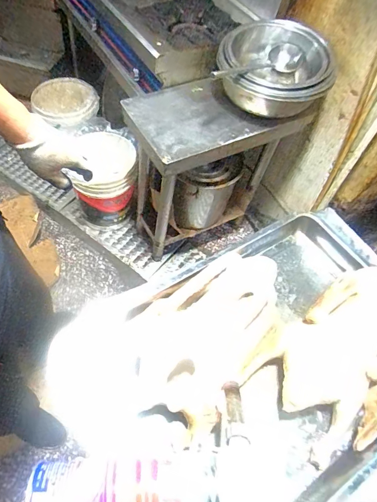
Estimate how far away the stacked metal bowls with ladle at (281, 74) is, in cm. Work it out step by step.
Edge pixels: (212, 73), (336, 73)
Physical size: about 39.4 cm
Size in pixels = 336 - 212 = 124 px
Focal length: about 350 px
Depth = focal length * physical size / size in pixels = 350 * 39.4 / 124 = 111.2 cm
